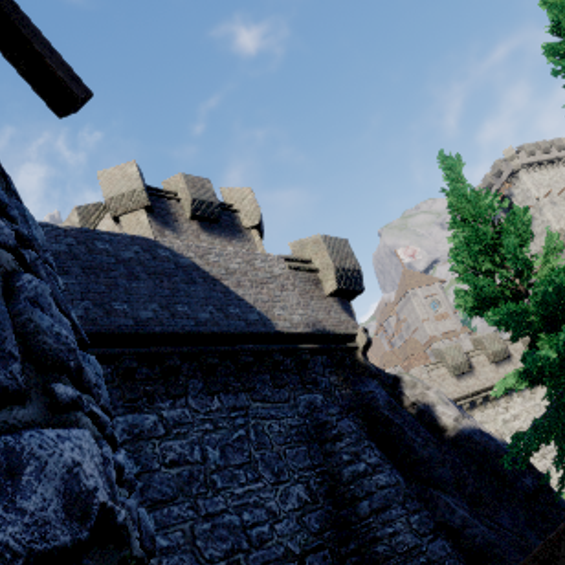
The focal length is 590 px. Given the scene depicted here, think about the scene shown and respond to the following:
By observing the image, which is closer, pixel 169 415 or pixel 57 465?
pixel 57 465

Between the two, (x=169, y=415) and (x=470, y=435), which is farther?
(x=470, y=435)

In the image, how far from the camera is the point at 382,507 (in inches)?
508

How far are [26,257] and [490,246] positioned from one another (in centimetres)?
1453

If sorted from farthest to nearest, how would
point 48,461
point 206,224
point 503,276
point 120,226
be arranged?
point 206,224, point 120,226, point 503,276, point 48,461

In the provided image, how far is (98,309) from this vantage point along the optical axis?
1175 centimetres

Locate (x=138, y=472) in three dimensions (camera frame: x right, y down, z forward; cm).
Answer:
(-260, 351, 1081)

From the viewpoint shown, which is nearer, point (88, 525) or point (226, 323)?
point (88, 525)

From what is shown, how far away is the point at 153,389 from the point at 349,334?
21.3 ft

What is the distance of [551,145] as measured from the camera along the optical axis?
75.6 m

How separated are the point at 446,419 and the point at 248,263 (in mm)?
7380

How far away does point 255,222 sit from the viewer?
23838 mm

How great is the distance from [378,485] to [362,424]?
2454 mm

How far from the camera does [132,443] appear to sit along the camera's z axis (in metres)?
11.1

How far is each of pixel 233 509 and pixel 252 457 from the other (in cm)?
129

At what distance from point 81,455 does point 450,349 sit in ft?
116

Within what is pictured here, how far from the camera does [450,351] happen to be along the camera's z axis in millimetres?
35227

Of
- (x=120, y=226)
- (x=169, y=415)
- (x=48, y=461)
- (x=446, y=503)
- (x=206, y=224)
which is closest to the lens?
(x=48, y=461)

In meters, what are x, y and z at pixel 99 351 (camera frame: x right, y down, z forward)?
(-3.40, 1.34, 11.30)

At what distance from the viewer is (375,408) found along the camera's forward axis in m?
15.7

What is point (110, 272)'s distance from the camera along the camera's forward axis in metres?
12.5

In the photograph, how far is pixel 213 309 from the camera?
13.8 meters

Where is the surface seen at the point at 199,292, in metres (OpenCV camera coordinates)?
(-1.88, 0.28, 13.78)
